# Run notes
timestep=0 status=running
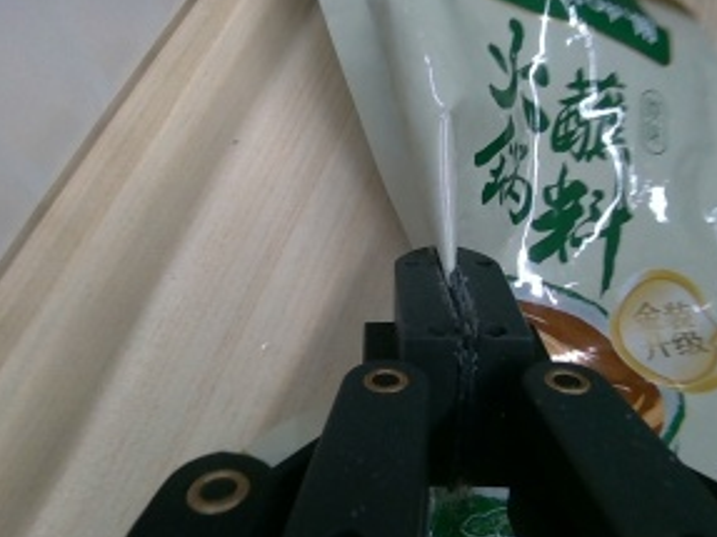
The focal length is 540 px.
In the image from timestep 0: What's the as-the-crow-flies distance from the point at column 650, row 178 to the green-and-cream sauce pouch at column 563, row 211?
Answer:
~0.029 metres
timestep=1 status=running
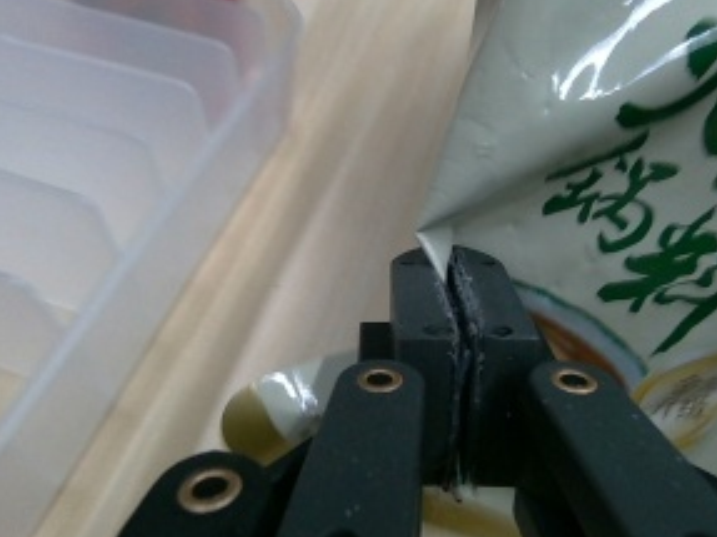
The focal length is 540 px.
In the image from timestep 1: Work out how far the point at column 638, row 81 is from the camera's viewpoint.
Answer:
~0.084 metres
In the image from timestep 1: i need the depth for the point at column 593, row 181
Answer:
~0.093 metres
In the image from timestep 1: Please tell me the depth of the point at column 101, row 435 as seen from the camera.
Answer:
~0.167 metres
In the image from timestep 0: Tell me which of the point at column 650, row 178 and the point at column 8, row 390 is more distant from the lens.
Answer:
The point at column 650, row 178
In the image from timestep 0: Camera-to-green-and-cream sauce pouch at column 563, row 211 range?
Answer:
~0.122 metres
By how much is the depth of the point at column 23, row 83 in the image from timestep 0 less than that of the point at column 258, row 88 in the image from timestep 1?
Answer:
0.097 metres
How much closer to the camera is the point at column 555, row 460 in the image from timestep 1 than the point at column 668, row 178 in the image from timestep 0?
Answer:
0.073 metres
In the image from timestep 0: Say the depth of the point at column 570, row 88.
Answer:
~0.132 metres
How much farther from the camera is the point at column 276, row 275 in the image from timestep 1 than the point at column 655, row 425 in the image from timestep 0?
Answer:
0.101 metres
